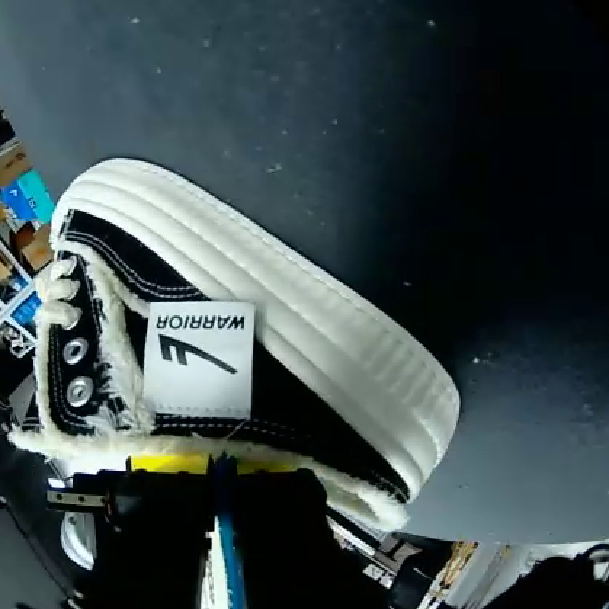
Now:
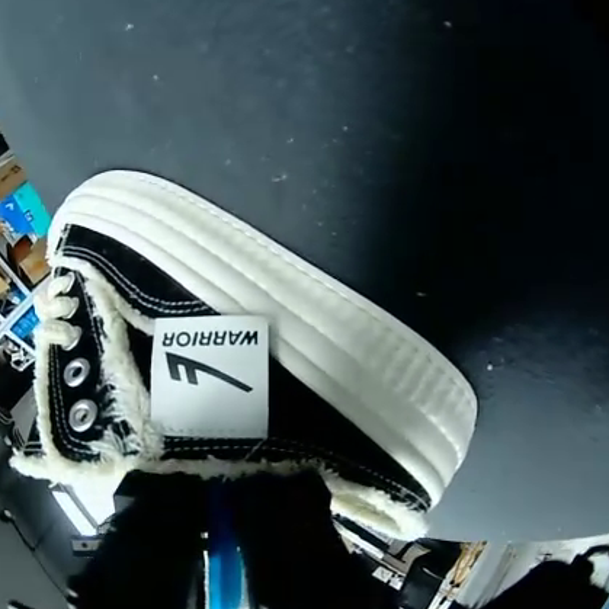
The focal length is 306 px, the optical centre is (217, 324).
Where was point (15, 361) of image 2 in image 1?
[14, 347]
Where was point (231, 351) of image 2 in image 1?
[219, 334]
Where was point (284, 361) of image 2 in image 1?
[268, 345]
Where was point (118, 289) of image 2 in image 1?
[117, 274]
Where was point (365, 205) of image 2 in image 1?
[350, 200]
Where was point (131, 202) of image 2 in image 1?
[132, 192]
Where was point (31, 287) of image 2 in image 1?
[32, 273]
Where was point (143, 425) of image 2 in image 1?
[136, 402]
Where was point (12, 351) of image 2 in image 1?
[12, 337]
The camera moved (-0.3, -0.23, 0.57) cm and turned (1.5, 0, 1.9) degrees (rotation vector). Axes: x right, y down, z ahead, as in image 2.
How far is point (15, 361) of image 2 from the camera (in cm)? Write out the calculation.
Same point in image 1: (14, 347)
Lens distortion: too large to triangulate
Depth by eye ≈ 308.1 cm
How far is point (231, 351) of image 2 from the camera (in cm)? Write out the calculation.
Same point in image 1: (219, 334)
Lens distortion: small
With the camera's turn undone = (219, 334) rotated by (-1.5, 0, -1.9) degrees = (219, 342)
Shift in x = 219 - 231 = -12 px
Pixels from centre = 219 - 217 = 2 px
Depth = (focal length * move right - pixels from centre * move ahead) / shift = (306 * (-0.3) - 2 * 0.57) / (-12) = (-91.8 - 1.14) / (-12) = -92.94 / (-12) = 7.7 cm
